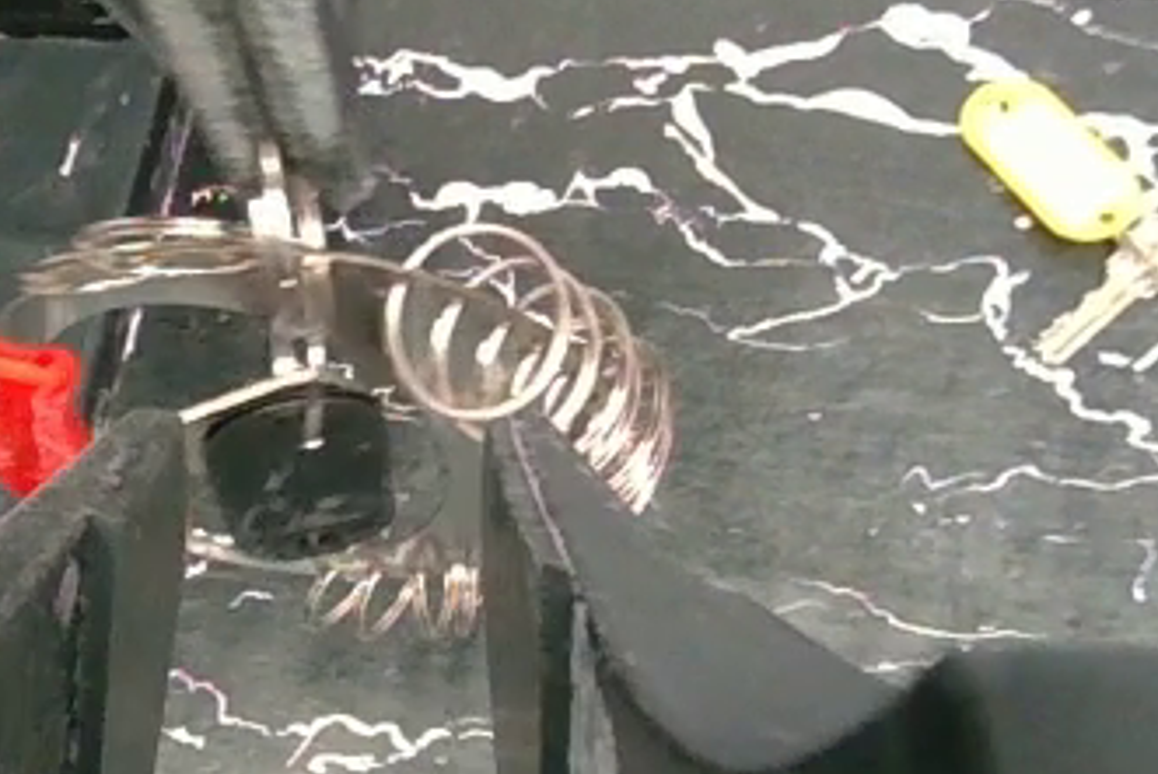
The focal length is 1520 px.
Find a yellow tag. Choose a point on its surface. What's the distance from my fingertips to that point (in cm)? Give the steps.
Where the fingertips would meet: at (324, 441), depth ≈ 14.9 cm
Yellow tag: at (1037, 141), depth ≈ 35.6 cm
Forward = object depth − fingertip depth = 35.6 − 14.9 = 20.7 cm
Right of the fingertips ≈ 15.7 cm
Down from the fingertips ≈ -4.6 cm
Straight-line distance = √(forward² + right² + down²) = √(20.7² + 15.7² + (-4.6)²) = 26.4 cm
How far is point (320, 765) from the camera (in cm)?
32.0
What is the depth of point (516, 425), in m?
0.134
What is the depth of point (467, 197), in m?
0.377
